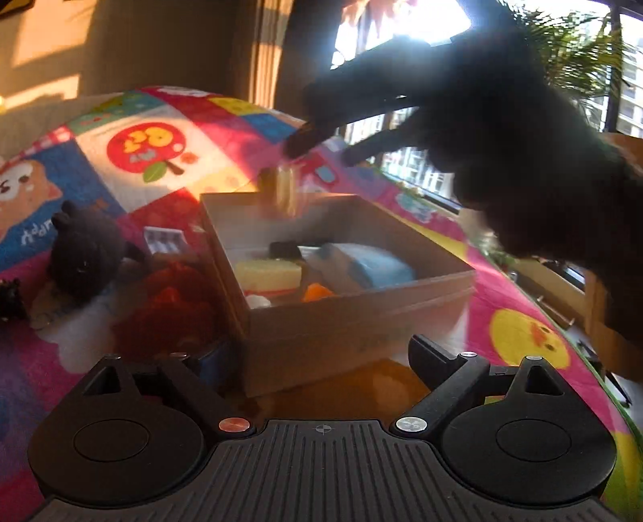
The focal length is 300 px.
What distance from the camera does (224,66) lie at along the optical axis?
1032mm

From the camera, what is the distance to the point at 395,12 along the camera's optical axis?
6.089 ft

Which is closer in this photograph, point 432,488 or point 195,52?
point 432,488

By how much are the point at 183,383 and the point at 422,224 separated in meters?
0.554

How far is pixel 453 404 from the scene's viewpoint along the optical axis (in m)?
0.067

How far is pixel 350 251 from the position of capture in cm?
27.6

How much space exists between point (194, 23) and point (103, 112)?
3.105 ft

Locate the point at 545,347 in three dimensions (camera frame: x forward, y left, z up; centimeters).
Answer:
(26.3, -25.3, -9.4)

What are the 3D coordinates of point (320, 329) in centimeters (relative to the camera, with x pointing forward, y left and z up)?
(16.4, 0.1, -3.6)

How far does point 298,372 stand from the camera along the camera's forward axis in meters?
0.175

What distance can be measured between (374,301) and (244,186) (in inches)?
13.01

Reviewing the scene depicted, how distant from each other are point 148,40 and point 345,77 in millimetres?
1350

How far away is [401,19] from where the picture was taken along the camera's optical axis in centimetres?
190.8

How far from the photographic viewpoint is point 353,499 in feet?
0.132

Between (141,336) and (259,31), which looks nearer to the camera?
(141,336)

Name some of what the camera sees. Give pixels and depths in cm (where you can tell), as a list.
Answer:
- cardboard box (354,317): 17.4 cm
- black plush toy (87,255): 18.2 cm
- yellow sponge (268,274): 25.1 cm
- dark silhouette (455,94)
- red toy (173,309)
- small white packet (165,241): 28.2 cm

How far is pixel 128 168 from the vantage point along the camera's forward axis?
343 millimetres

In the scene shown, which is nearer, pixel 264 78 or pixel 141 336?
pixel 141 336
